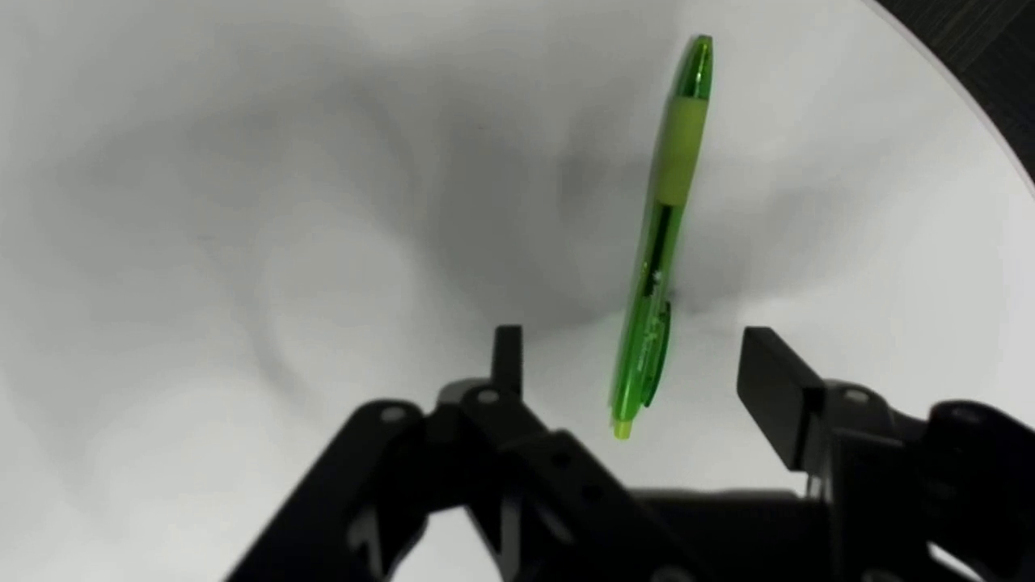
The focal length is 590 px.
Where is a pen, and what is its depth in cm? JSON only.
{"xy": [660, 241], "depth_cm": 18.9}
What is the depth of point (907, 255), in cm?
19.3
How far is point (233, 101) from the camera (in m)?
0.186
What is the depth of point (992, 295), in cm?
19.7
